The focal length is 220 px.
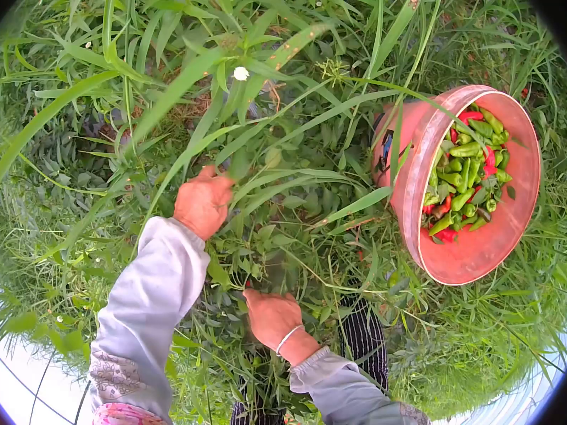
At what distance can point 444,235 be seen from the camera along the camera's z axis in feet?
1.129

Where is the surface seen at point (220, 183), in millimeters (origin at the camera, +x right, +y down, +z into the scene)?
(-83, -38, 274)

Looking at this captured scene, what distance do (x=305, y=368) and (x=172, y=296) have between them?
0.201 m

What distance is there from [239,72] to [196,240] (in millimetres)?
207

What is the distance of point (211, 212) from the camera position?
26.8cm

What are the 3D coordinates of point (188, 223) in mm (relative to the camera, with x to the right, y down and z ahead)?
(-120, 13, 256)

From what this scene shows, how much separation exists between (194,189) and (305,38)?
219 millimetres

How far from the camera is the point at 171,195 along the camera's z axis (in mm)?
315

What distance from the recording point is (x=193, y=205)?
0.261 meters

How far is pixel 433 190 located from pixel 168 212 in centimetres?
44.7

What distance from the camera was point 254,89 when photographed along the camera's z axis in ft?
0.493

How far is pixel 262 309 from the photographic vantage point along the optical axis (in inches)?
11.86

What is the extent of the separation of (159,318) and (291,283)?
10.25 inches

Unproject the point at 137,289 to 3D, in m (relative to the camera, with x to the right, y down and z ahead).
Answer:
(-0.174, 0.093, 0.206)

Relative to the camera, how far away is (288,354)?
0.852ft

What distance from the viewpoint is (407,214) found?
9.78 inches

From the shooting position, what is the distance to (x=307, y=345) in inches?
10.41
